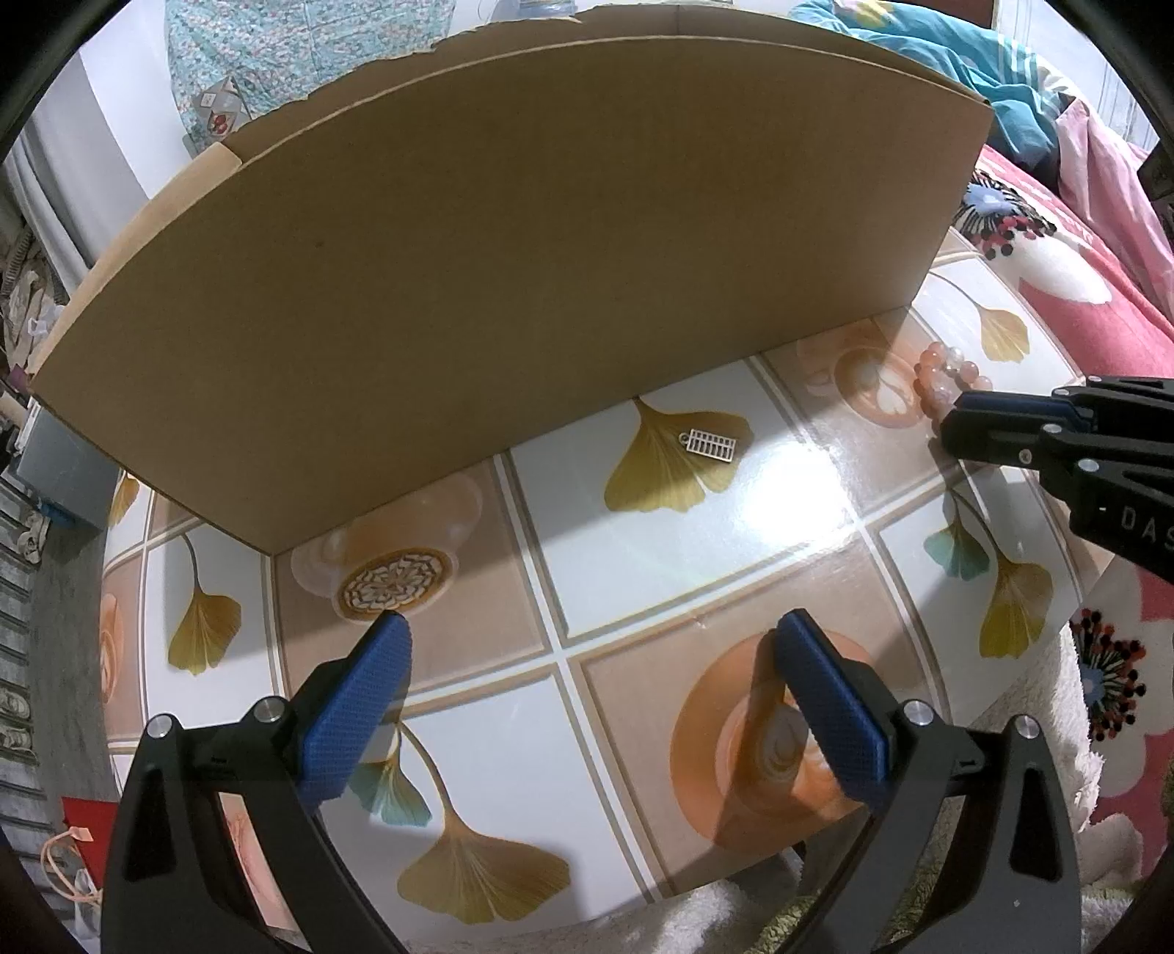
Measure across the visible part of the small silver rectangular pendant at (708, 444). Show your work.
Actual size ≈ 1.8 cm
Edge pixels: (678, 436), (734, 452)
Size in pixels = sqrt((734 - 678)^2 + (452 - 436)^2) = 58 px
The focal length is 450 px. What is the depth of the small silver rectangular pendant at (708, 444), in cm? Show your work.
Distance from the camera = focal length * actual size / size in pixels = 450 * 1.8 / 58 = 14.0 cm
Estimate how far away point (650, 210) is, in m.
0.081
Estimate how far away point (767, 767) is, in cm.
9.6
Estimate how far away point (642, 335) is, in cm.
11.9
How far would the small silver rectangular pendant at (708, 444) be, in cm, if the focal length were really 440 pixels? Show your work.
Distance from the camera = focal length * actual size / size in pixels = 440 * 1.8 / 58 = 13.7 cm
